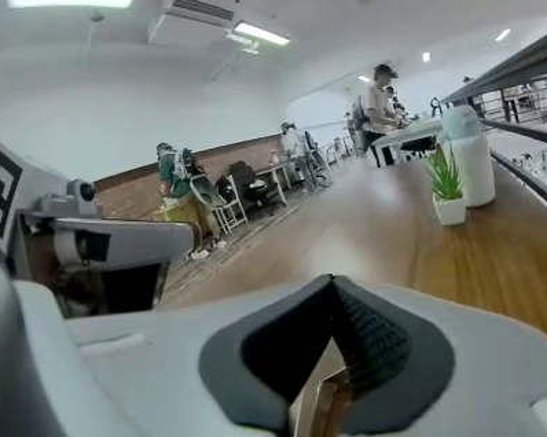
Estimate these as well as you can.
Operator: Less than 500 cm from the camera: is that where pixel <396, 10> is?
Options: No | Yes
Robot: Yes
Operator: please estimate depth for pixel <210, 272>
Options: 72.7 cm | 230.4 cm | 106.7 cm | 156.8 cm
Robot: 230.4 cm
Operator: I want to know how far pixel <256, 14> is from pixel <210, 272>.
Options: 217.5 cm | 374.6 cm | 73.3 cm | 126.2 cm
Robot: 374.6 cm
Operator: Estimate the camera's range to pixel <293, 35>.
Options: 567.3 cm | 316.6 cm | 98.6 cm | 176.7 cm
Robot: 316.6 cm
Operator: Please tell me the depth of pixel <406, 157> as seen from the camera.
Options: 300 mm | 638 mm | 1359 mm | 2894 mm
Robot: 2894 mm
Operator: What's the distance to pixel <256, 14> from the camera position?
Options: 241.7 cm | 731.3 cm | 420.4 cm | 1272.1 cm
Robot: 241.7 cm
